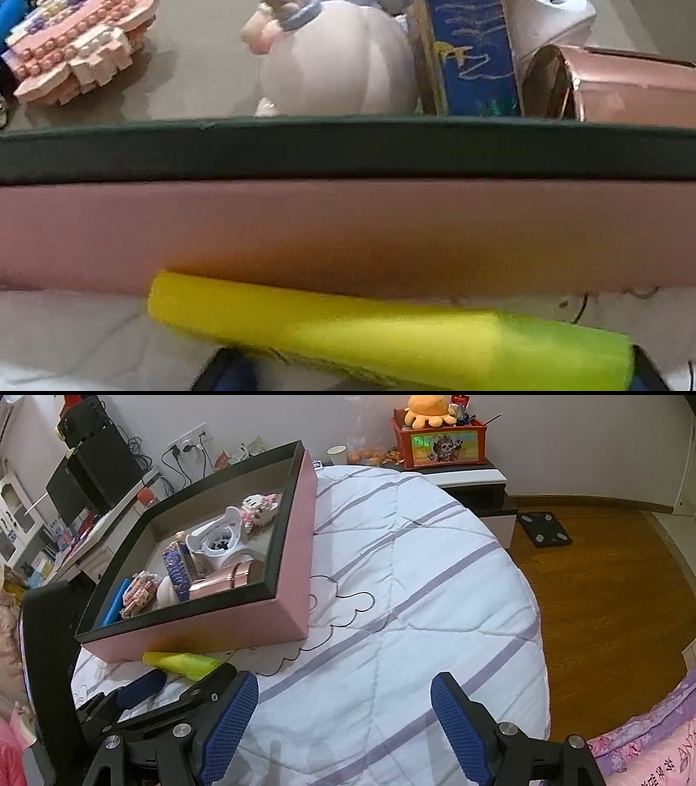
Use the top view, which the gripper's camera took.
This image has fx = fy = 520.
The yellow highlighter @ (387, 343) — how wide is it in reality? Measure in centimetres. Edge to edge, the yellow highlighter @ (387, 343) spans 1.7 centimetres.
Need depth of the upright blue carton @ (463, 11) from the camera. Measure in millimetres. The camera is separated from the upright blue carton @ (463, 11) by 107 millimetres.
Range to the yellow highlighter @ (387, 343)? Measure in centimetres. The range from the camera to the yellow highlighter @ (387, 343) is 9.8 centimetres.
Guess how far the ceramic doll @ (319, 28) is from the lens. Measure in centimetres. Looking through the camera, the ceramic doll @ (319, 28) is about 11.1 centimetres away.
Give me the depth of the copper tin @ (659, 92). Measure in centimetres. The copper tin @ (659, 92) has a depth from the camera of 10.4 centimetres.
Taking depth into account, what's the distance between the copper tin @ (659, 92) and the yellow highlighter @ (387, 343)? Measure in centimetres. The direct distance between the copper tin @ (659, 92) and the yellow highlighter @ (387, 343) works out to 7.8 centimetres.
